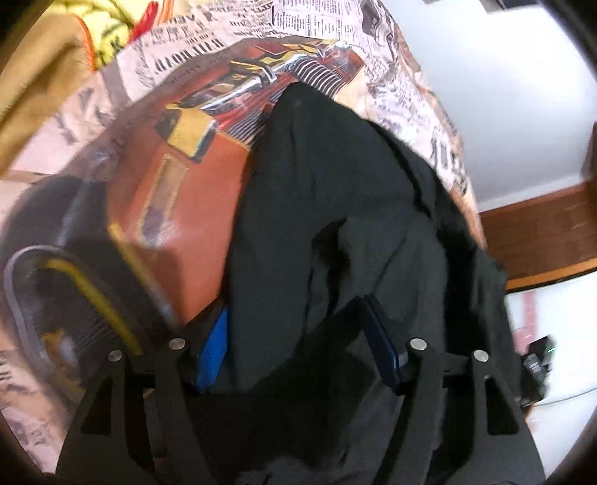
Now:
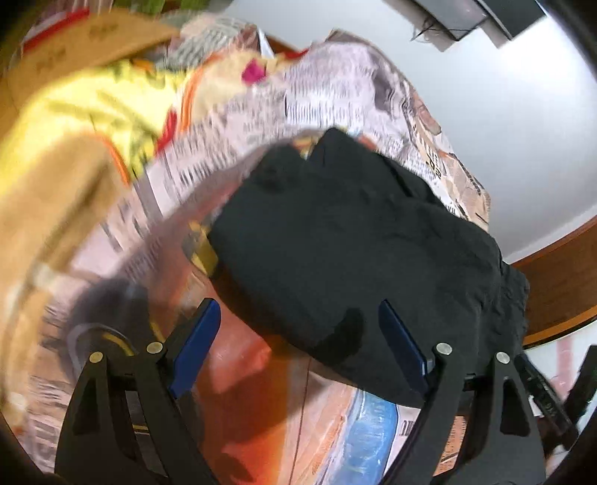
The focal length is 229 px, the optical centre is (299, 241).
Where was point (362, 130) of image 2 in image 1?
[351, 45]
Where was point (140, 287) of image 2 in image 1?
[96, 181]
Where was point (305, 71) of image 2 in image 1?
out of view
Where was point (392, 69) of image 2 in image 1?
[380, 4]
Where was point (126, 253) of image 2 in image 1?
[81, 144]
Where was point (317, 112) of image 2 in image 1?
[306, 23]
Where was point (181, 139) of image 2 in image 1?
[160, 28]
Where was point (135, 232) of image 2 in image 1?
[96, 120]
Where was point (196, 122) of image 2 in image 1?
[178, 15]
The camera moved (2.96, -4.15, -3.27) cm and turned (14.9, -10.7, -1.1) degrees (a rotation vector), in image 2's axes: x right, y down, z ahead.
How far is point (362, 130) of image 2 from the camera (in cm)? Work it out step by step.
In image 1: (351, 45)
Lens distortion: too large to triangulate
Depth ≈ 30.2 cm
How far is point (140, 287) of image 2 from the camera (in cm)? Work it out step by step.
In image 1: (96, 181)
Lens distortion: too large to triangulate
Depth ≈ 13.3 cm
